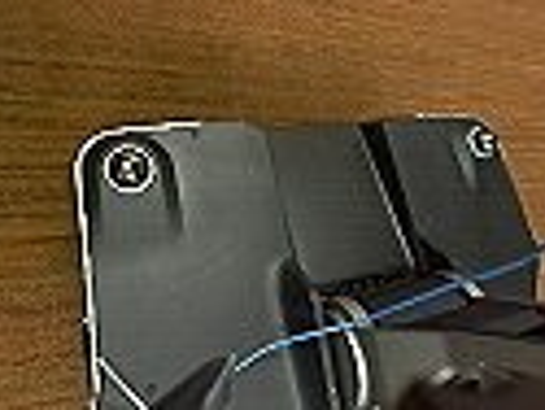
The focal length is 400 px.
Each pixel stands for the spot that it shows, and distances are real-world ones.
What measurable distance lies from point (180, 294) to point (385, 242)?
0.957 feet

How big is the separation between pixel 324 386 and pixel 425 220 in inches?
10.81

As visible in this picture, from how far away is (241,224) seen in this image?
0.47 metres

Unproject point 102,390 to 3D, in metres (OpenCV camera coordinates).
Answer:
(-0.161, 0.177, 0.384)

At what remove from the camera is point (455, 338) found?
0.891 ft

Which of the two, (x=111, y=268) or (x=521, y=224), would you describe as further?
(x=521, y=224)

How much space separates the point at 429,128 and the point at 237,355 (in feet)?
1.44

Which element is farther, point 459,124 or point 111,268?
point 459,124

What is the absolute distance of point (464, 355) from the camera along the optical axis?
26.1 centimetres

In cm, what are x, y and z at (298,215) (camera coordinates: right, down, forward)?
(3.6, 1.5, 52.9)

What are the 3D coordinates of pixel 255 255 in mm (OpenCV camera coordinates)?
(-20, 58, 459)

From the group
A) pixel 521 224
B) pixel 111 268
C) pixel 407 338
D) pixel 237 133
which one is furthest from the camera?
pixel 521 224

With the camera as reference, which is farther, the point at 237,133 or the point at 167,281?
the point at 237,133

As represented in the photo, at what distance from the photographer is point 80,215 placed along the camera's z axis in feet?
1.39

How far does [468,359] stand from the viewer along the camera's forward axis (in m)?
0.26

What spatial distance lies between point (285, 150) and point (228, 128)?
0.10 m

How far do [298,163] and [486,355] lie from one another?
0.37 m

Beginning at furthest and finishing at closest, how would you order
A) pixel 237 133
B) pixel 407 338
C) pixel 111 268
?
1. pixel 237 133
2. pixel 111 268
3. pixel 407 338

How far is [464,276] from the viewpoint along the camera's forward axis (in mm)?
470

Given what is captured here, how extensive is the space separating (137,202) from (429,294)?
31.9 centimetres

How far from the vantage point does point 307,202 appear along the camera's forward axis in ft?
1.77

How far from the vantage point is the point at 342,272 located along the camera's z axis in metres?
0.52

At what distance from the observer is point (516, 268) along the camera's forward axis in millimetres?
570
